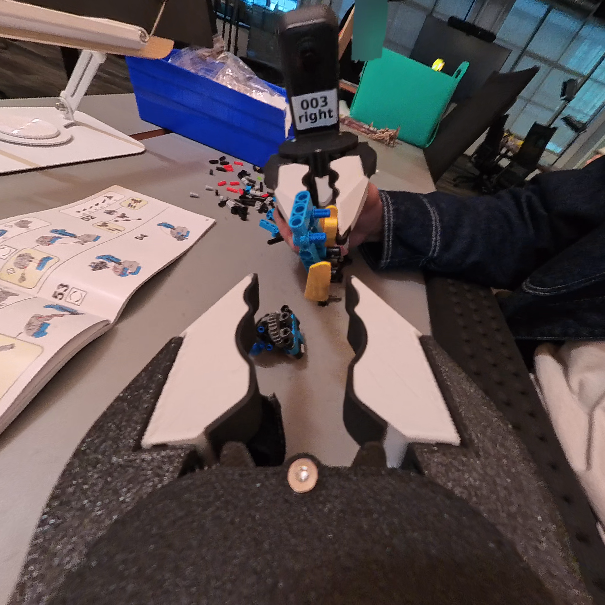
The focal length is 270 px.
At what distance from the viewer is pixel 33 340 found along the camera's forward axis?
0.16 metres

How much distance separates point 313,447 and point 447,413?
0.14m

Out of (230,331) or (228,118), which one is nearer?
(230,331)

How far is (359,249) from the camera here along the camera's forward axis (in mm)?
389

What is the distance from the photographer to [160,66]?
0.43 m

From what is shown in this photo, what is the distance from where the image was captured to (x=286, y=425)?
0.19 meters

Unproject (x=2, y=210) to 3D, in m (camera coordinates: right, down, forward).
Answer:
(-0.277, -0.085, 0.251)

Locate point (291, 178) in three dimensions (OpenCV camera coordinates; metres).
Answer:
(-0.008, -0.096, 0.206)

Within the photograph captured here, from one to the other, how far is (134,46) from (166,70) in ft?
0.46

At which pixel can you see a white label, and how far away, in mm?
(315, 110), 239 mm

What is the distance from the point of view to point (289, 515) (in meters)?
0.05

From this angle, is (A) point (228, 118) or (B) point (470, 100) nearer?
(A) point (228, 118)

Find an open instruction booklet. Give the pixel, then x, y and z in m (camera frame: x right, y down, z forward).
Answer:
(75, 260), at (-0.181, -0.033, 0.215)

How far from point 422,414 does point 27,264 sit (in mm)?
277

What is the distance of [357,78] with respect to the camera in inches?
90.36

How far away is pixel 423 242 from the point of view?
1.083 ft

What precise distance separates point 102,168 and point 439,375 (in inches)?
17.63

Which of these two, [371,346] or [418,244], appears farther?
[418,244]

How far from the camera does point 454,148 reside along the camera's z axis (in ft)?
2.89
